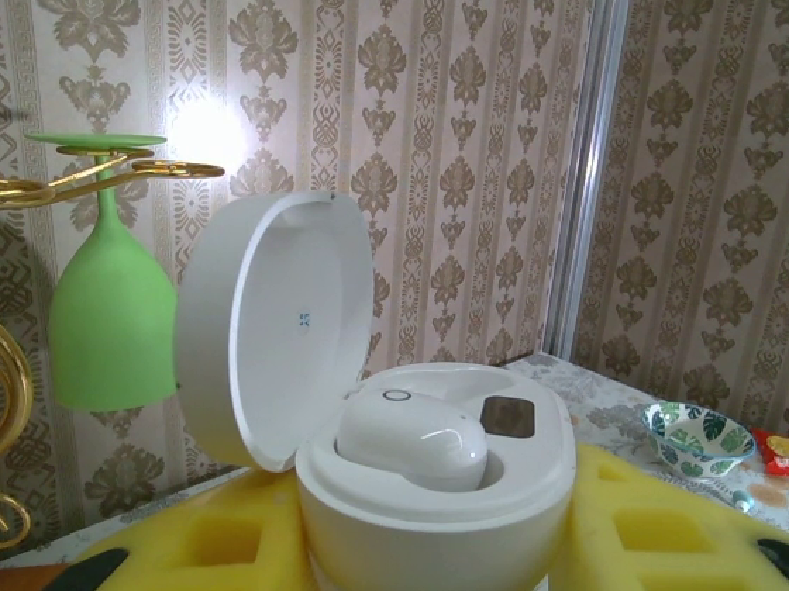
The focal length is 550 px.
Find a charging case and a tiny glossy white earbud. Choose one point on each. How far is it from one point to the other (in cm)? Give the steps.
Charging case: at (274, 317), depth ≈ 8.6 cm
Tiny glossy white earbud: at (417, 436), depth ≈ 6.8 cm
Gap across the image ≈ 2.7 cm
Depth gap = 8.6 − 6.8 = 1.8 cm
Total distance = √(gap across the image² + depth gap²) = √(2.7² + 1.8²) = 3.2 cm
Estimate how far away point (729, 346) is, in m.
0.802
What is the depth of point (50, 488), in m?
0.468
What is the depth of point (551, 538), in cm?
6.8
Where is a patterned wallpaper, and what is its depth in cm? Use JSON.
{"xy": [730, 296], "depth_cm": 79.3}
